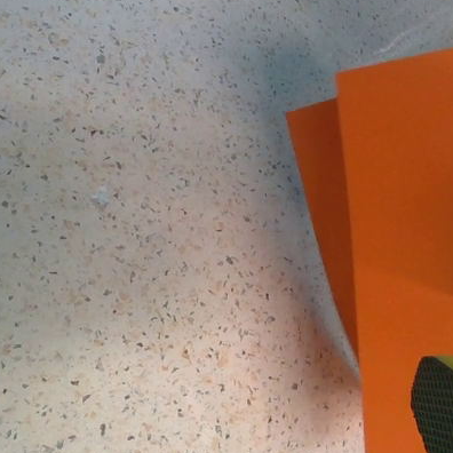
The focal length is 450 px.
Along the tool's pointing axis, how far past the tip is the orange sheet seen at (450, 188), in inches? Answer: It's 3.6 in.
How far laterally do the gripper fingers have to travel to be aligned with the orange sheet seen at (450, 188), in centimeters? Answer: I'd say 9.6 cm right.
